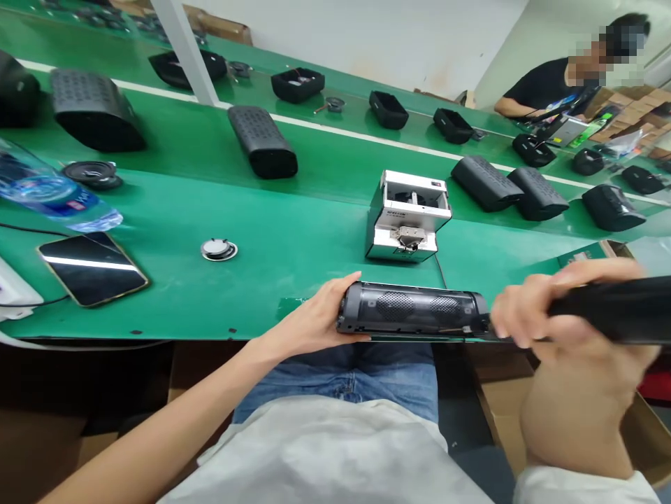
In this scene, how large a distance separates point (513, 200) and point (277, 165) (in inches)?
25.20

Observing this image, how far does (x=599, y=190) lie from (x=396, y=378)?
3.604 feet

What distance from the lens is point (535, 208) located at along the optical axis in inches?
21.74

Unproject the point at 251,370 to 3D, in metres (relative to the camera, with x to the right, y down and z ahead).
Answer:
(-0.099, 0.194, 0.303)

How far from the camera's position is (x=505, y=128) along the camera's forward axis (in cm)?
119.9

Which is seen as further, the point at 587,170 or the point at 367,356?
the point at 587,170

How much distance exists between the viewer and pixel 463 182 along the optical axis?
627 mm

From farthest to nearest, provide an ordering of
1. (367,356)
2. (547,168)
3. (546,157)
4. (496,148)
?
(547,168) > (496,148) > (546,157) > (367,356)

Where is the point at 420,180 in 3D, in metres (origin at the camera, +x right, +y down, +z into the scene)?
(0.160, -0.180, 0.391)

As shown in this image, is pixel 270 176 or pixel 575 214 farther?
pixel 575 214

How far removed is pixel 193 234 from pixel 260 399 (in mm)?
405

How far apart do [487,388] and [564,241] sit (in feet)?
2.38

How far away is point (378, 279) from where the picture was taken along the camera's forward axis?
1.398 ft

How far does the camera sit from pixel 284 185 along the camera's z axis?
1.882ft

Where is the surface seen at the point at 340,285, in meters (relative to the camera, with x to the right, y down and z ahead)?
(0.009, 0.063, 0.322)

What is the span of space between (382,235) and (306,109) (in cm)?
82.7

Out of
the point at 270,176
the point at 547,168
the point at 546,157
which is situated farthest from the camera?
the point at 547,168

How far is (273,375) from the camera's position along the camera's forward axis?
0.45 m

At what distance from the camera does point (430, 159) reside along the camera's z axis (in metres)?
0.85

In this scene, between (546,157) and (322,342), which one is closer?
(322,342)

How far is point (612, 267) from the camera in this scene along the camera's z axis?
91mm

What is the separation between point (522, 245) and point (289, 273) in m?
0.65

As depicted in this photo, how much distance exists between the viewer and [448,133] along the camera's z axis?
0.80m
